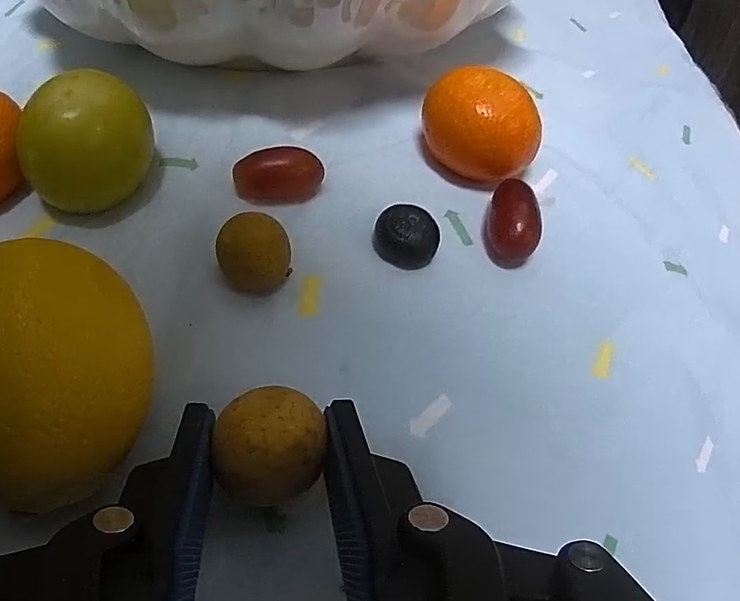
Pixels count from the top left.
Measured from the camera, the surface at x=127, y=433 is 9.9 centimeters away.
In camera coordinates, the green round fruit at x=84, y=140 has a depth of 13.7 centimeters.
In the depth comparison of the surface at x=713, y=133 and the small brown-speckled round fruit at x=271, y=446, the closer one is the small brown-speckled round fruit at x=271, y=446.
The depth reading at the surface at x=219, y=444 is 10.5 centimeters.
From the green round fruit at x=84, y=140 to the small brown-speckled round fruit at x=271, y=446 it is 10.6 centimeters.
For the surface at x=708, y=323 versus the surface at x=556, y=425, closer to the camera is the surface at x=556, y=425.
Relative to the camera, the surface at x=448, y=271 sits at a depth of 17.1 centimeters.
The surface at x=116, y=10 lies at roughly 15.5 centimeters from the camera.
